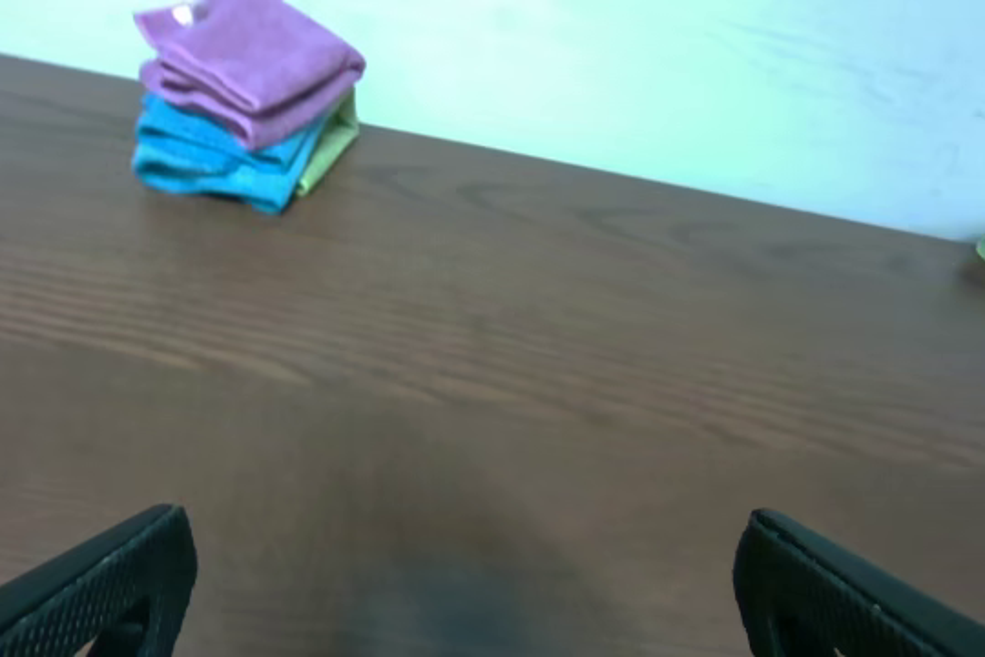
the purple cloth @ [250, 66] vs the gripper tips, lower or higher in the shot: Higher
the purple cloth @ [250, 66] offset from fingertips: Left: 0.15 meters, up: 0.06 meters, forward: 0.38 meters
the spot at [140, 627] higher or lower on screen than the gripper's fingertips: Lower
